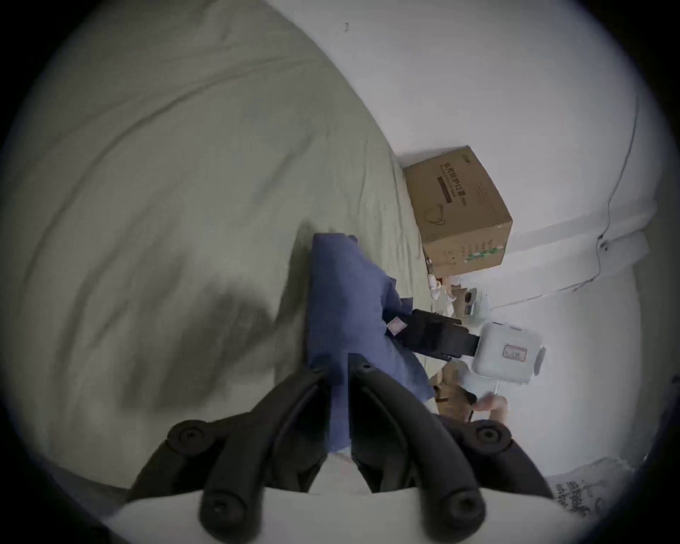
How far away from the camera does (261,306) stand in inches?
4.55

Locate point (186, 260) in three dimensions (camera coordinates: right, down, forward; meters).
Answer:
(-0.075, -0.006, 0.080)

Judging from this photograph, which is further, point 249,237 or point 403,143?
point 403,143

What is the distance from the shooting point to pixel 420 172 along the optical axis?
1.088 m

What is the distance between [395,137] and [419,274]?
85.5 cm

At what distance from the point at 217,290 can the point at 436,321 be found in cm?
21.8

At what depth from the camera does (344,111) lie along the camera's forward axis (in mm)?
383

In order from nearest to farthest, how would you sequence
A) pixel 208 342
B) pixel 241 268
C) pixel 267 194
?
pixel 208 342
pixel 241 268
pixel 267 194

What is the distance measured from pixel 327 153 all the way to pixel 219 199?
0.191 metres

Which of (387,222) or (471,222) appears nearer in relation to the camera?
(387,222)

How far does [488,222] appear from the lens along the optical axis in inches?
30.32

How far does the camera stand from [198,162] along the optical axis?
0.294 feet

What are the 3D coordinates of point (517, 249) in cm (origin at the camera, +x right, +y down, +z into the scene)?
(183.8, -24.6, 154.6)

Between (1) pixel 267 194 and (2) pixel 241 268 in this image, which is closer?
(2) pixel 241 268

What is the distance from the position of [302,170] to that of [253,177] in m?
0.070

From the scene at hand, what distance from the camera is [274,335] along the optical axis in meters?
0.119

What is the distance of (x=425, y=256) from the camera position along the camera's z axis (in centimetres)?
97.9

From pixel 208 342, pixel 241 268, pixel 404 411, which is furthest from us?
pixel 241 268

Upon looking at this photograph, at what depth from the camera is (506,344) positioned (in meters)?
0.165

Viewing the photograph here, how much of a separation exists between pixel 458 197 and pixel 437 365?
2.729ft

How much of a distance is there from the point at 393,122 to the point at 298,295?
116.0 cm

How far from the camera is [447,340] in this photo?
19.8 cm

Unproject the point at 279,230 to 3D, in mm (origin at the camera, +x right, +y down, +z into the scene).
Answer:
(-44, -31, 141)
